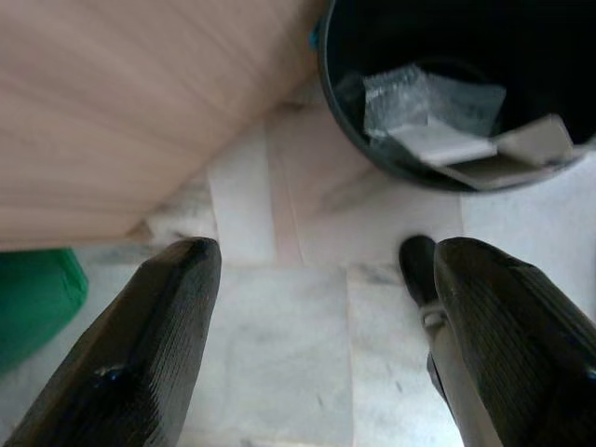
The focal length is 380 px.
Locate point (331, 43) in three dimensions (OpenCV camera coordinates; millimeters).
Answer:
(34, -198, 420)

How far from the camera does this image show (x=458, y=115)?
0.565m

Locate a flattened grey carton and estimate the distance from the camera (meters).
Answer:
(503, 154), 0.363 meters

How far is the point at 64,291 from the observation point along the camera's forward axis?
0.788 metres

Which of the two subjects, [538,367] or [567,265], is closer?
[538,367]

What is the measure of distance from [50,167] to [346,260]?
1.549 ft

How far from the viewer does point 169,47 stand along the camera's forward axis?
32.0 cm

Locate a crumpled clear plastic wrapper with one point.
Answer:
[419, 93]

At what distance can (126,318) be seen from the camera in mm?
63

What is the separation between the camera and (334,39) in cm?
42.5

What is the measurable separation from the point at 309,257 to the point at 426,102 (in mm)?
327

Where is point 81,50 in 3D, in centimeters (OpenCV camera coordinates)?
(-16.0, -12.4, 27.5)

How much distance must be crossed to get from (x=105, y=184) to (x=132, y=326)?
42.3 cm

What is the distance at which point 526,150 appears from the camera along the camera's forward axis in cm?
34.4

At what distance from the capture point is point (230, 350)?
0.717 meters

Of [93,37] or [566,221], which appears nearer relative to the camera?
[93,37]

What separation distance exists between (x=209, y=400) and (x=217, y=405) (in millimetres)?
19

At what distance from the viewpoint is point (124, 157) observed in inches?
16.11

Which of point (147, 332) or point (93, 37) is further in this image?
point (93, 37)
